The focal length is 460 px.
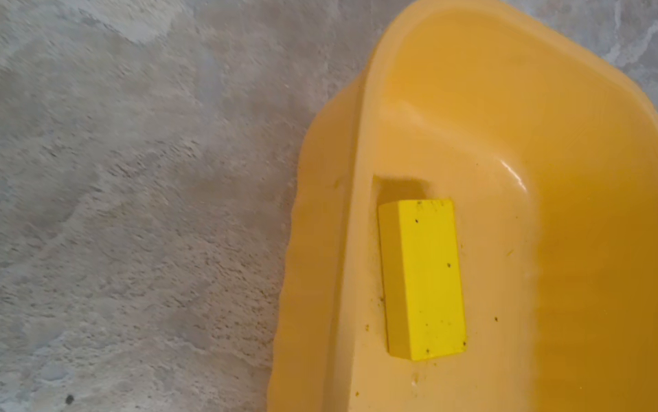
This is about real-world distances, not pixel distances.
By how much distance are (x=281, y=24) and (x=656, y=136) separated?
164 millimetres

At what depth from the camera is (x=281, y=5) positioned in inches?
7.49

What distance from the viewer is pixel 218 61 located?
17.3 cm

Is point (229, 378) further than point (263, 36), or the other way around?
point (263, 36)

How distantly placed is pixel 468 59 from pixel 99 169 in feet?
0.469

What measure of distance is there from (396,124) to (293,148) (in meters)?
0.051

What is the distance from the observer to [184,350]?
154 mm

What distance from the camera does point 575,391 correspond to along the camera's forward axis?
22.0 centimetres

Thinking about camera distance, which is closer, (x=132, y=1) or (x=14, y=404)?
(x=14, y=404)

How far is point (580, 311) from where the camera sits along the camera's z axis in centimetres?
22.6

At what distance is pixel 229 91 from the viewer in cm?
17.4

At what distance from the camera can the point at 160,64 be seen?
0.530ft

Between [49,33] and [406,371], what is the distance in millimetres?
177

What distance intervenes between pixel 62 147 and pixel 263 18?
0.090 m

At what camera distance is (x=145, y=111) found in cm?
15.7

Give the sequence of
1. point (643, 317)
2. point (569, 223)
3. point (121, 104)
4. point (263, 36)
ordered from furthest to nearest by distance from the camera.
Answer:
point (569, 223) → point (643, 317) → point (263, 36) → point (121, 104)

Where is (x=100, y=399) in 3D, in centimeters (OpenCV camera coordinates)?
(-7.3, 5.8, 13.9)

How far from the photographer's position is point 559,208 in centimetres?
23.9

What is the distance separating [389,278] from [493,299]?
0.063m

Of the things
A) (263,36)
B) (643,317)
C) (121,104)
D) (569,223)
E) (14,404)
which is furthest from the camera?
(569,223)

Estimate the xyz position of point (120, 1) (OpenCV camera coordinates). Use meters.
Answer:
(-0.074, -0.067, 0.157)

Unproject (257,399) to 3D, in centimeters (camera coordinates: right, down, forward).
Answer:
(-2.7, 6.6, 16.5)

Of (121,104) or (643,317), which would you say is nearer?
(121,104)
